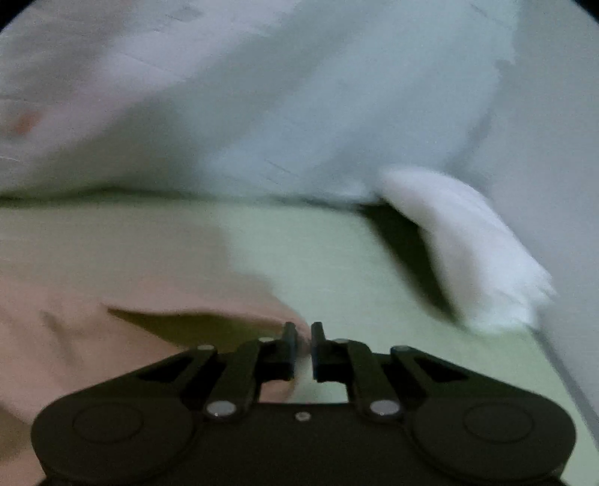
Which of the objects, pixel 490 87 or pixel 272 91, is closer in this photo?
pixel 272 91

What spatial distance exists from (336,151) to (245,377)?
1.309ft

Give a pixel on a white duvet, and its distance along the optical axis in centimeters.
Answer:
(300, 105), 34.6 centimeters

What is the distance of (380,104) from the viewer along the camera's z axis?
37.0cm

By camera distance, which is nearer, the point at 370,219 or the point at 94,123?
the point at 94,123

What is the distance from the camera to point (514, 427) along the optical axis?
0.131 feet

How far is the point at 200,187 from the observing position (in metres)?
0.396

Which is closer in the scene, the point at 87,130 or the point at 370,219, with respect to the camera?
the point at 87,130

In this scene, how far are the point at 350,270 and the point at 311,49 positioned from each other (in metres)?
0.299

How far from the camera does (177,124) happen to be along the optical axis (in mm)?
310

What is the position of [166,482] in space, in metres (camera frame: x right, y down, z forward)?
(-0.024, 0.038, 0.032)

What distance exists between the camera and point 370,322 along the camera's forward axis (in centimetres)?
29.0

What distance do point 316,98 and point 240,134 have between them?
11.7cm

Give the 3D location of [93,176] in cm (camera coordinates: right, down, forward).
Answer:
(-31.7, -12.6, 31.3)

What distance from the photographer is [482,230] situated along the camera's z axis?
0.281m

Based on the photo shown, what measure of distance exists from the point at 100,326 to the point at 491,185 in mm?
704

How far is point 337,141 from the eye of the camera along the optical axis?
39.8cm

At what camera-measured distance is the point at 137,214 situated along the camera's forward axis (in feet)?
1.076

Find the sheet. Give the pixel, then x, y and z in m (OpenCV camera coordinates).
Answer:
[337, 262], at (0.038, 0.002, 0.361)
